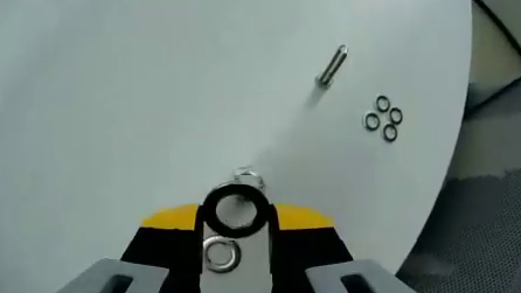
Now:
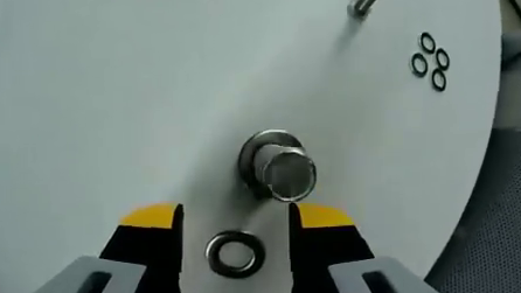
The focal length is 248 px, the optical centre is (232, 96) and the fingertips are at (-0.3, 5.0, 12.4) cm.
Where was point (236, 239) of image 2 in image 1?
[222, 240]
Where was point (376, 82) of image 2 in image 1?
[333, 135]
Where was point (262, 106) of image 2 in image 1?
[244, 150]
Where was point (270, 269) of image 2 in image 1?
[249, 268]
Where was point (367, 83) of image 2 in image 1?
[325, 136]
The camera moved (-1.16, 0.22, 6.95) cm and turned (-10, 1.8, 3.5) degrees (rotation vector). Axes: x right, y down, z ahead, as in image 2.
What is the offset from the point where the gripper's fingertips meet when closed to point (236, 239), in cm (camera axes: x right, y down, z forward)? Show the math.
Same point in image 1: (222, 240)
Lens distortion: too large to triangulate
Estimated depth ≈ 13.5 cm
Right of the camera ≈ 0.2 cm
Down from the camera ≈ 8.9 cm
From the fingertips = (right, down, depth) - fingertips = (0.2, 8.9, 13.5) - (-0.3, 5.0, 12.4) = (0.5, 3.9, 1.1) cm
Between the fingers? no
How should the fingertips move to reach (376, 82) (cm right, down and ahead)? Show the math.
Same point in image 1: (333, 135)
Lens distortion: too large to triangulate
Estimated depth ≈ 14.9 cm
Right of the camera ≈ 9.9 cm
Down from the camera ≈ -1.0 cm
From the fingertips = (right, down, depth) - fingertips = (9.9, -1.0, 14.9) - (-0.3, 5.0, 12.4) = (10.2, -6.0, 2.5) cm
Between the fingers? no
